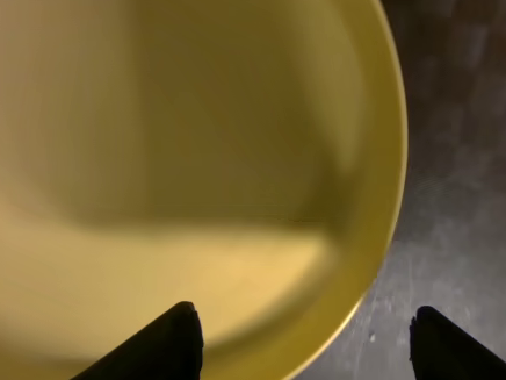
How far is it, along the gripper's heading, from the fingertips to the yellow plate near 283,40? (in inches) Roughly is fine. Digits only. 2
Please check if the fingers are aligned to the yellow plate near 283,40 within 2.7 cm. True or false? false
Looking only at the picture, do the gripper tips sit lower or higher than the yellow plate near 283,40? lower
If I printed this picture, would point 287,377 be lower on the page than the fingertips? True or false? true
